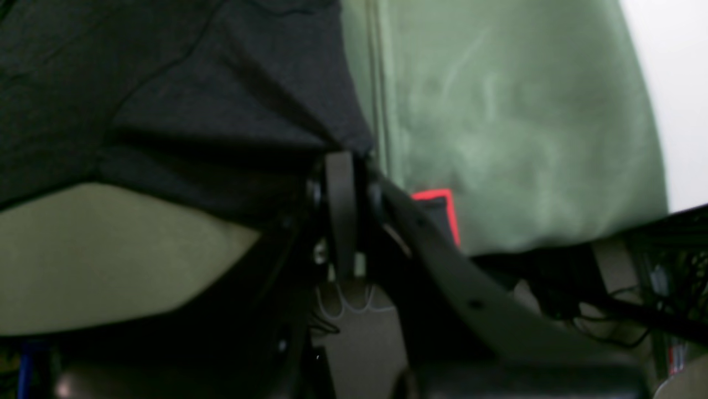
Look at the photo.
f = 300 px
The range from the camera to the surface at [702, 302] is 71.8 cm.
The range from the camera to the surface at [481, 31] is 21.5 cm.
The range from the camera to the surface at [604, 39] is 19.8 cm.
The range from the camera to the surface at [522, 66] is 20.7 cm.
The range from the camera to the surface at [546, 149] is 19.7 cm.
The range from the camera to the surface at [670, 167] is 18.7 cm.
